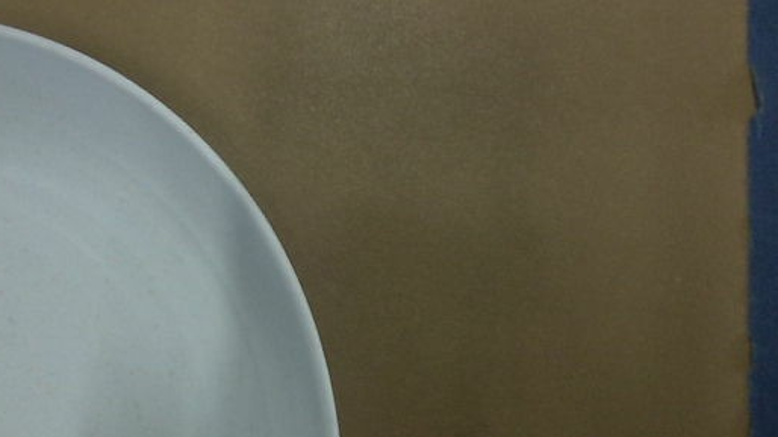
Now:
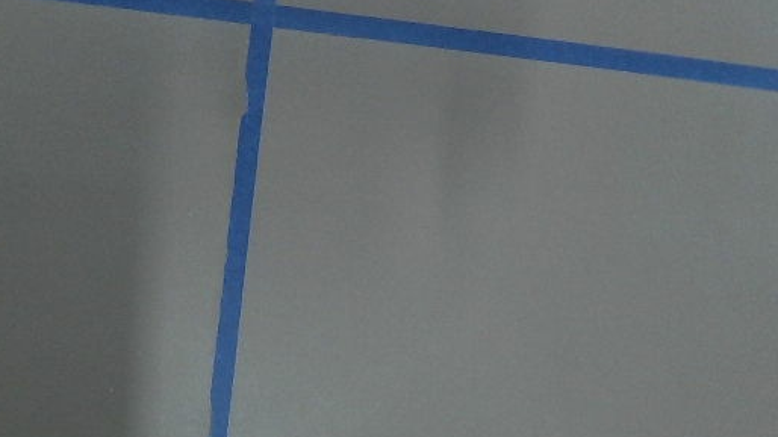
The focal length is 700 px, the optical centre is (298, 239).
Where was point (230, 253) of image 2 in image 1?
[757, 352]
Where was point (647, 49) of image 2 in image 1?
out of view
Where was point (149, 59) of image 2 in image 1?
[590, 34]
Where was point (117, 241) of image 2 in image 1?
[549, 325]
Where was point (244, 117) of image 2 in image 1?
[754, 120]
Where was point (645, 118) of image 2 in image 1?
out of view
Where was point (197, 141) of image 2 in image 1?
[678, 158]
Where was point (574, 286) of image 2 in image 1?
out of view
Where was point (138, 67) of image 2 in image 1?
[573, 45]
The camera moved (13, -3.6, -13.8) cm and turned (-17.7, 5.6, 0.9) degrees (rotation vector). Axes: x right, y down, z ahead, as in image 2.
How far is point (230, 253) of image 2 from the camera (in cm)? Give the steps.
Same point in image 1: (757, 352)
Lens distortion: small
Without the rotation = (757, 352) rotated by (17.7, -5.6, -0.9) degrees = (664, 127)
Parallax in x = 664 - 230 = 434 px
Pixels from centre = 664 - 298 = 366 px
Depth = (focal length * move right - pixels from centre * move ahead) / parallax = (700 * 13 - 366 * (-13.8)) / 434 = (9100 - (-5050.8)) / 434 = 14150.8 / 434 = 32.6 cm
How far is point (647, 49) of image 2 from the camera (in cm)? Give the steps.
Same point in image 1: out of view, so can't triangulate
Depth ~ 32.8 cm
